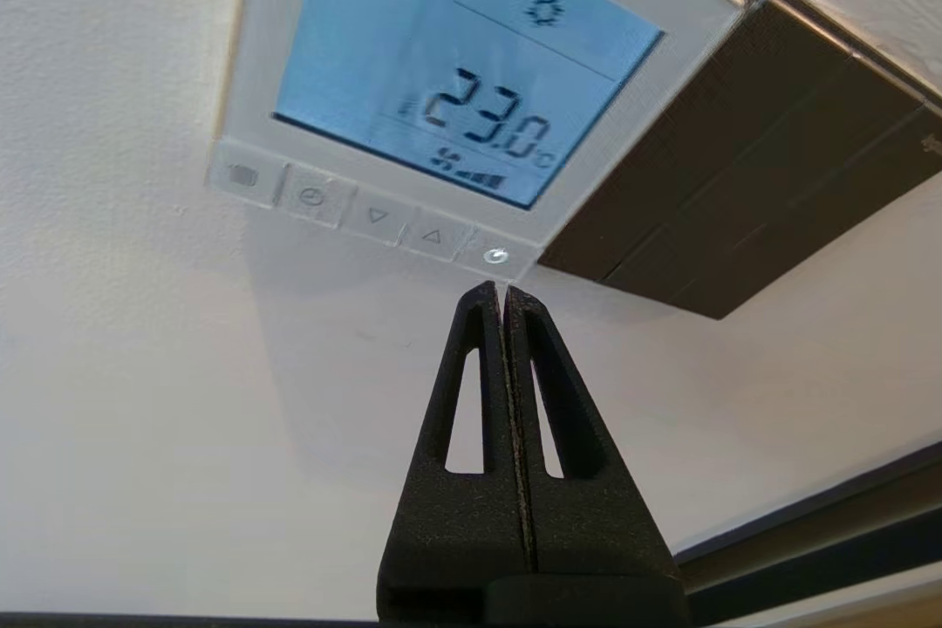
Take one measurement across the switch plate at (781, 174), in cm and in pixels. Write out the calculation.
Physical size ≈ 8.2 cm
Opposite edges: (670, 304), (873, 68)
Size in the image = √((873 − 670)² + (304 − 68)²) = 311 px
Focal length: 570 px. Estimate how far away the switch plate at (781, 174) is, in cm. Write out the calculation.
Depth = focal length × physical size ÷ size in the image = 570 × 8.2 ÷ 311 = 15.0 cm
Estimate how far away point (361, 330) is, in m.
0.21
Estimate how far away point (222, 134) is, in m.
0.12
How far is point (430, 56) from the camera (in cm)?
11.1
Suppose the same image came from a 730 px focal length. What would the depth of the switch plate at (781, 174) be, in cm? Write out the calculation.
Depth = focal length × physical size ÷ size in the image = 730 × 8.2 ÷ 311 = 19.2 cm
